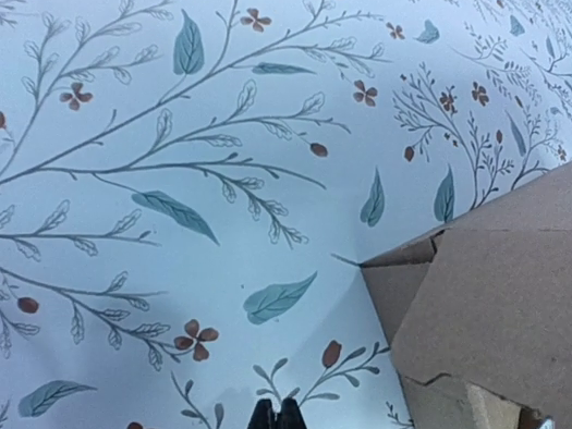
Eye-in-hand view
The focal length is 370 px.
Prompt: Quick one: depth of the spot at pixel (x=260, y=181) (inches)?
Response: 5.7 in

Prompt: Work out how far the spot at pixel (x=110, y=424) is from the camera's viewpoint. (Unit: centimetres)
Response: 10.7 cm

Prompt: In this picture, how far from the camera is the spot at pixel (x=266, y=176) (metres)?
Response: 0.145 m

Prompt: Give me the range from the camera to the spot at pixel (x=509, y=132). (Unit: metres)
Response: 0.210 m

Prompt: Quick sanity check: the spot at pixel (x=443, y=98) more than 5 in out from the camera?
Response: Yep

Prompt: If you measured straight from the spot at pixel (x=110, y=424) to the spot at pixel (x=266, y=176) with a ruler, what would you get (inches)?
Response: 4.4 in

